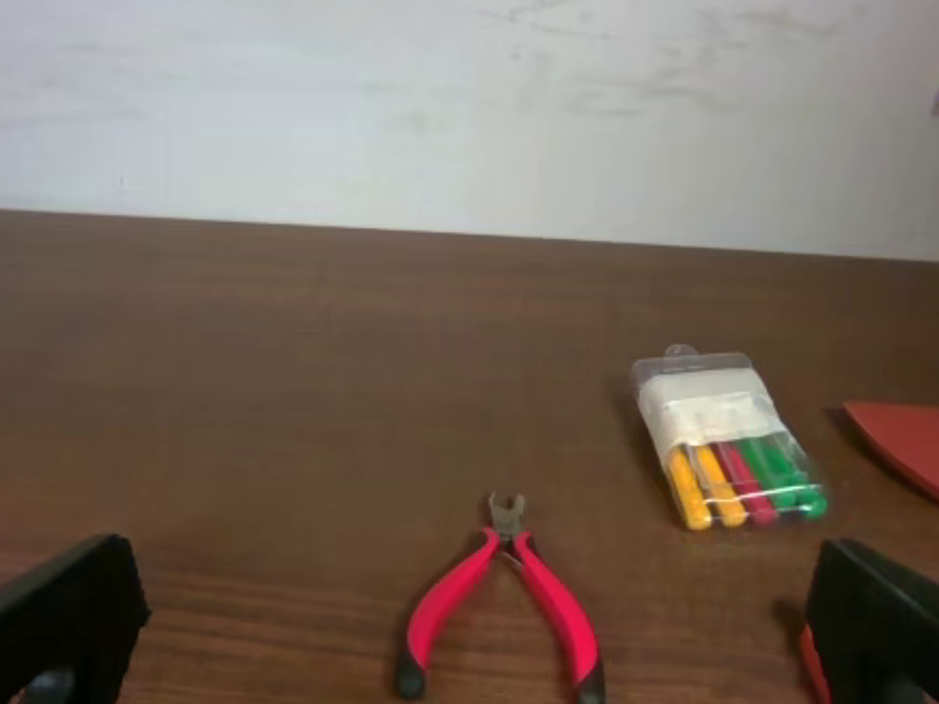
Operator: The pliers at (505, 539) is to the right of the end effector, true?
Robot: Yes.
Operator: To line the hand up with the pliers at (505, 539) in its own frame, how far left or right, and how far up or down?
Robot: 1.5 centimeters to the right, 14.7 centimeters down.
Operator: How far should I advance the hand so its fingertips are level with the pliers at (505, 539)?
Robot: Roughly 16.8 centimeters.
